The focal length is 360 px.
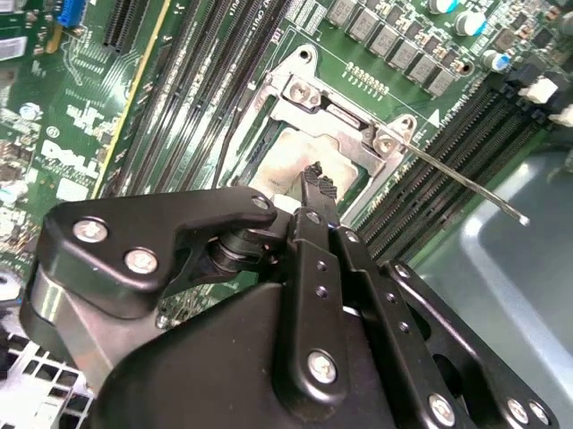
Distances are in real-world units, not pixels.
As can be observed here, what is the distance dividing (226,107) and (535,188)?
15.1 centimetres

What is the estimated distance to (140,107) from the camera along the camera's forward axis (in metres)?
0.15

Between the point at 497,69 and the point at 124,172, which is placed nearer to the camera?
the point at 497,69

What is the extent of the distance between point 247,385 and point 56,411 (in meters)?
0.23

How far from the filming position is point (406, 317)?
0.295ft

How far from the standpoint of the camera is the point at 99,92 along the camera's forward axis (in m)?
0.15

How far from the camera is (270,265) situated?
0.374 feet

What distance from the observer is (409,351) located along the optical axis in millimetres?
77

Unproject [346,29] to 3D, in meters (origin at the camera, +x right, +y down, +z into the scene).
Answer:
(0.024, -0.074, 0.142)

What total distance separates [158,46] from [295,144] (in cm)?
6.8

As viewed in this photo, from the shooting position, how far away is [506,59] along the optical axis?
0.14 meters

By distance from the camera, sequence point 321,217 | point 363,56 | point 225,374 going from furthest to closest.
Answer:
point 363,56
point 321,217
point 225,374

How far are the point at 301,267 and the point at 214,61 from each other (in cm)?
10.1

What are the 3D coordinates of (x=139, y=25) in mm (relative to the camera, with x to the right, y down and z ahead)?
(-58, -74, 139)

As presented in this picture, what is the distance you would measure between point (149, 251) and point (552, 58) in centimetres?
17.8

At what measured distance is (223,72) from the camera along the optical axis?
14.9 cm

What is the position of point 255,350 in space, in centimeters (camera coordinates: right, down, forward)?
(-0.6, 2.7, 6.9)

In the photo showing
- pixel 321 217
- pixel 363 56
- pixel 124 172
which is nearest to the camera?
pixel 321 217

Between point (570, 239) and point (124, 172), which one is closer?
point (570, 239)

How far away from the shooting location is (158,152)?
166 mm

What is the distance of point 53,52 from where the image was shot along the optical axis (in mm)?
144

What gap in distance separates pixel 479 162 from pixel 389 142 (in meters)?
0.05
